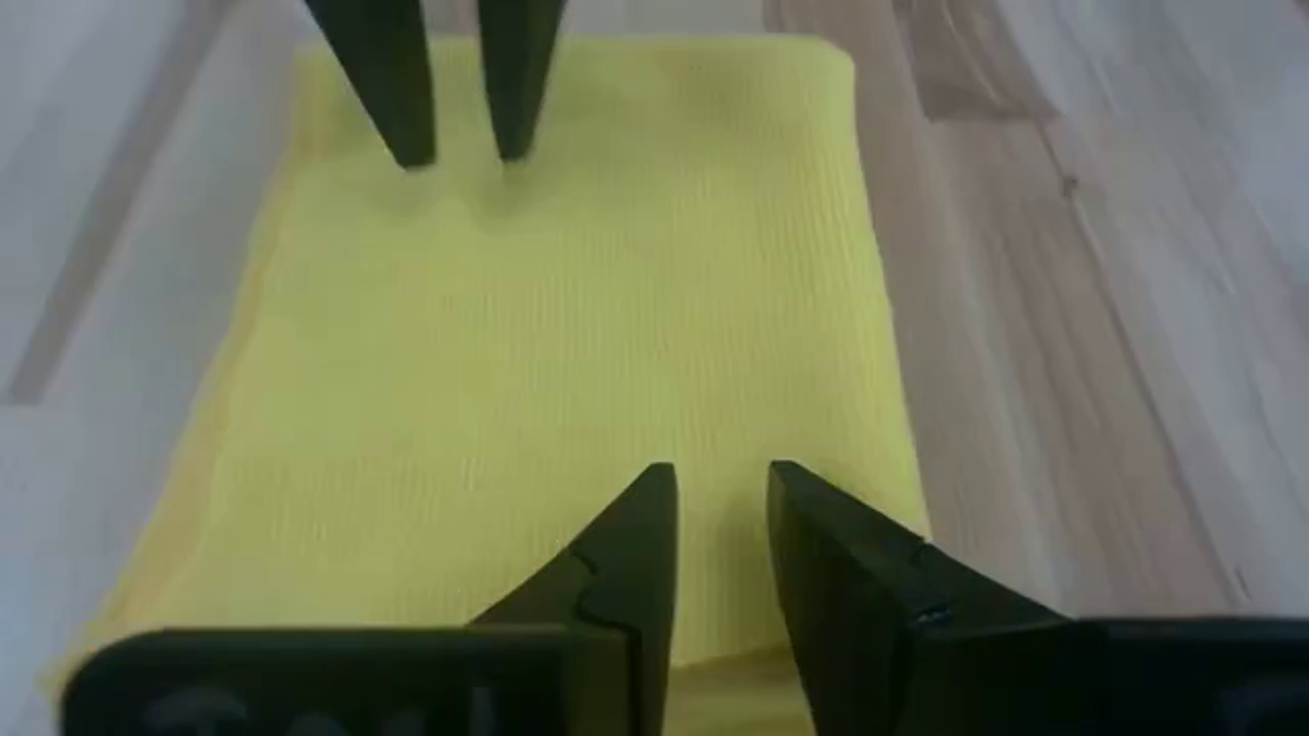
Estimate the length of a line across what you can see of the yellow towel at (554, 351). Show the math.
Actual size ≈ 14.6 cm
Edge pixels: (221, 351), (894, 351)
Size in pixels = 894 - 221 = 673 px
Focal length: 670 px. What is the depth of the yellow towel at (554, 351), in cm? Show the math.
Distance = focal length * actual size / size in pixels = 670 * 14.6 / 673 = 14.5 cm
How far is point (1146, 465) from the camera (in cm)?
14.1
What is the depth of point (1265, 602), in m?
0.128
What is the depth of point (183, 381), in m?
0.152
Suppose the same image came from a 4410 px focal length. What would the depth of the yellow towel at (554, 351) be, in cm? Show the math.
Distance = focal length * actual size / size in pixels = 4410 * 14.6 / 673 = 95.7 cm
